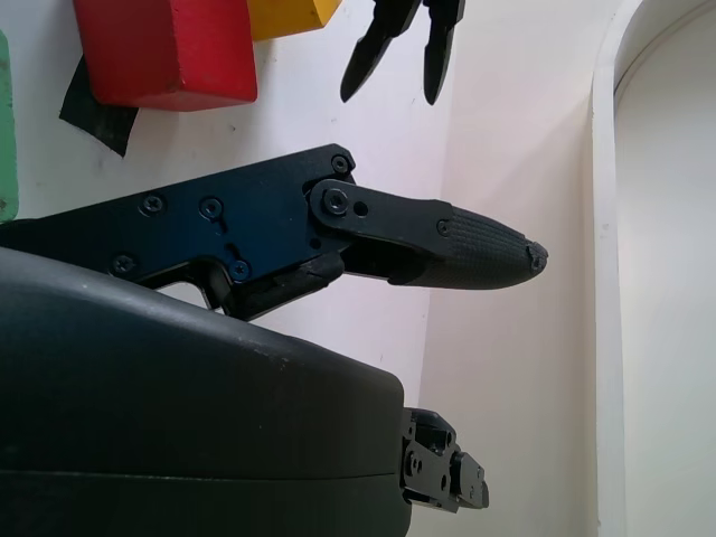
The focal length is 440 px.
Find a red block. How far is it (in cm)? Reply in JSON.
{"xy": [168, 50], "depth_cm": 15.7}
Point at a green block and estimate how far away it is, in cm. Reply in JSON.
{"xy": [6, 133], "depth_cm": 10.8}
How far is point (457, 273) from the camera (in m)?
0.101
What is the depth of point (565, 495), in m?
0.419
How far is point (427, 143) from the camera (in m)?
0.554
